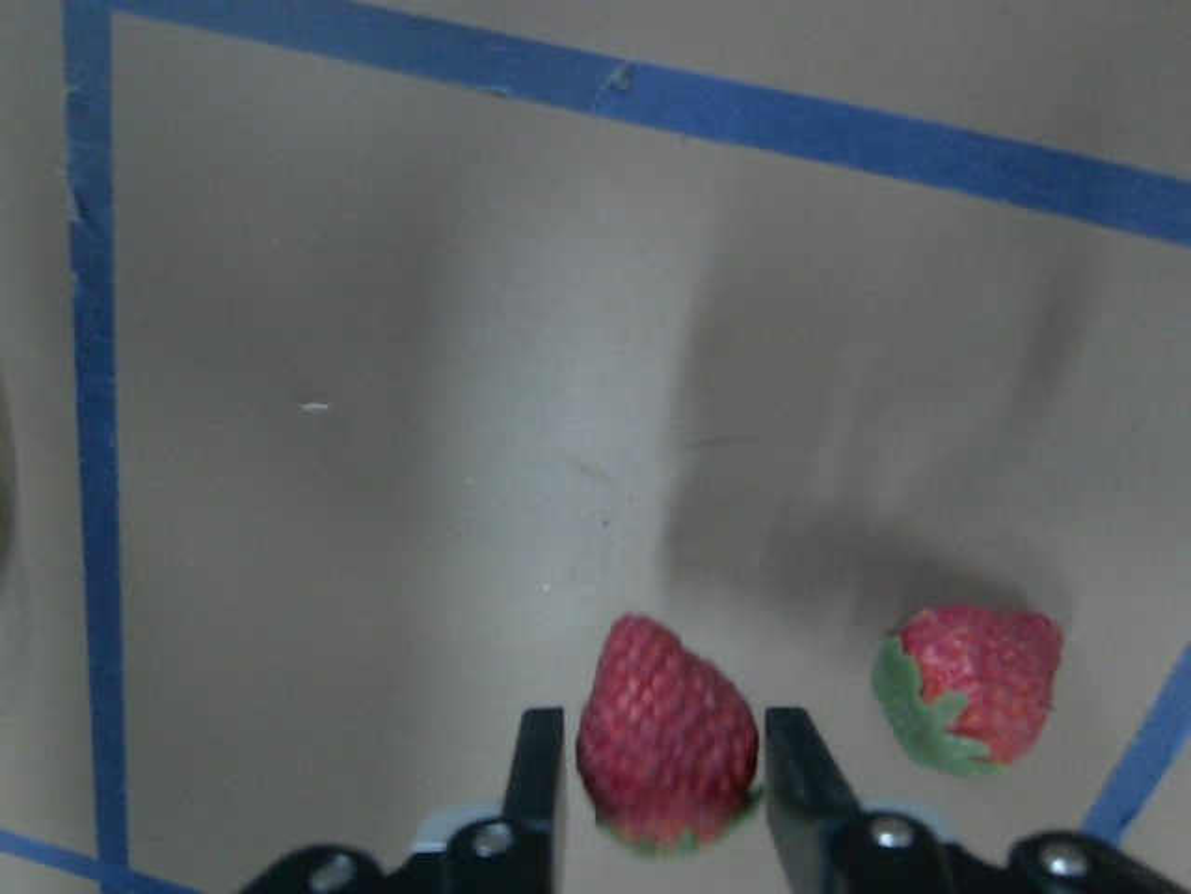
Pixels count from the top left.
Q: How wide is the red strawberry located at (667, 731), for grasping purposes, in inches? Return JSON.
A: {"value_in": 1.1}
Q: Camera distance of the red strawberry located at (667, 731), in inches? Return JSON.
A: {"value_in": 5.3}
